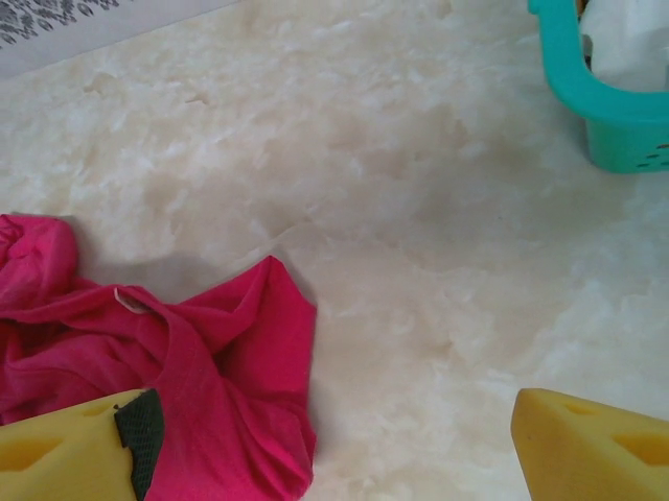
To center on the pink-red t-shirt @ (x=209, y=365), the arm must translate left.
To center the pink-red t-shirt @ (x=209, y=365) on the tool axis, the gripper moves 0.07 metres to the left and 0.09 metres down.
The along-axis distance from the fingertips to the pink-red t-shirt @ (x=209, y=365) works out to 0.12 metres.
